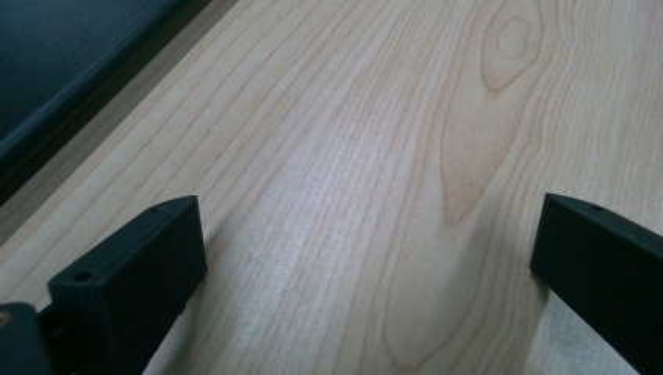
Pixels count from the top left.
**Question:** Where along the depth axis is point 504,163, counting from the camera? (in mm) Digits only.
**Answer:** 95

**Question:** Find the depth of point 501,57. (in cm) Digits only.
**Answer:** 11.3

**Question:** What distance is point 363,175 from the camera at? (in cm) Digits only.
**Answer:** 9.3

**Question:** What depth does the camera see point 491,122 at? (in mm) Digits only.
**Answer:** 101

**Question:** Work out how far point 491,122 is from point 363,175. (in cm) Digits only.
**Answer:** 4.3

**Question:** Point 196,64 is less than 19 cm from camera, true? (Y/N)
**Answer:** Y

